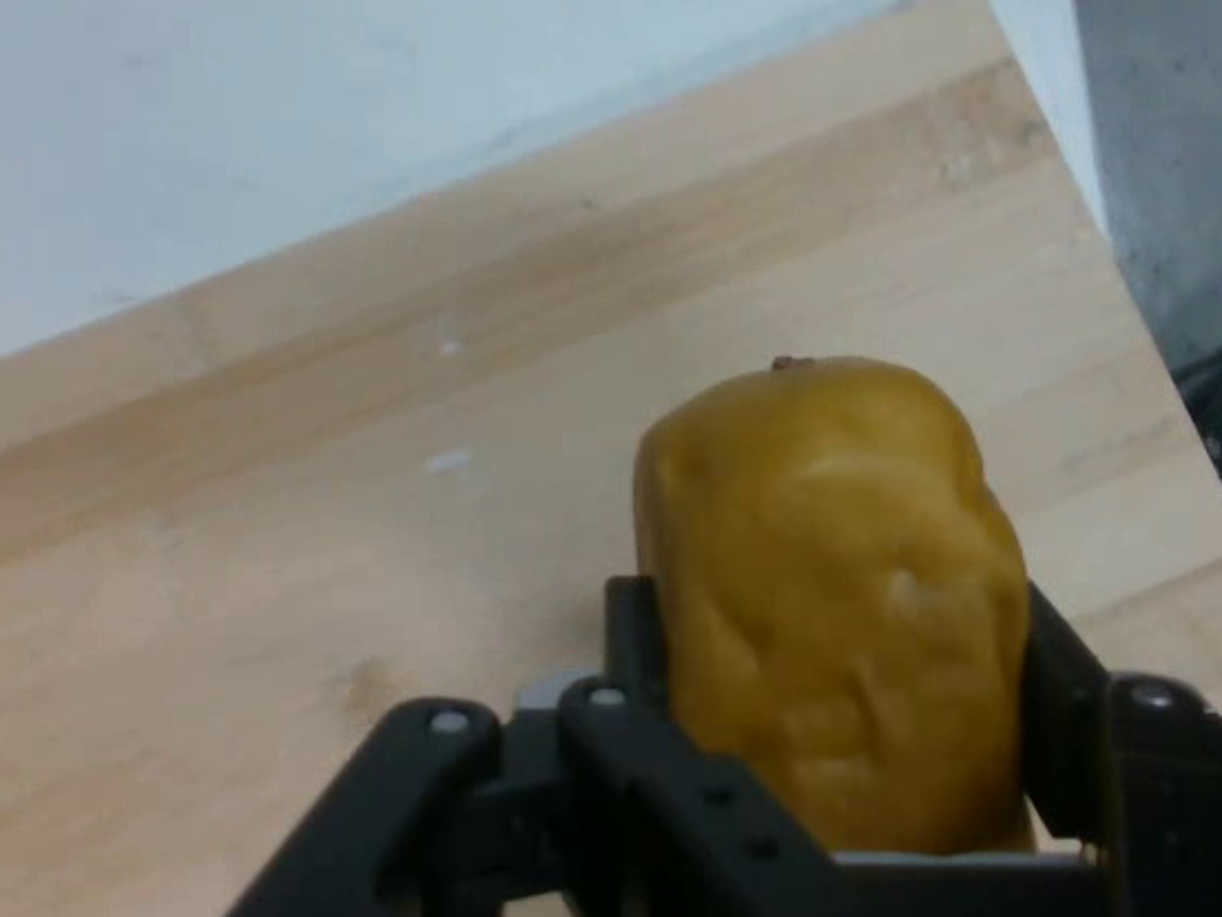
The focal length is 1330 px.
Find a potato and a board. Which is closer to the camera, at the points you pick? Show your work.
Potato: pixel (842, 563), depth ≈ 15.4 cm
Board: pixel (335, 497), depth ≈ 28.4 cm
Comparison: 15.4 < 28.4
Answer: potato
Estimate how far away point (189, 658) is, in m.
0.279
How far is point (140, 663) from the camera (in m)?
0.279
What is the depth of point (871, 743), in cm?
15.2
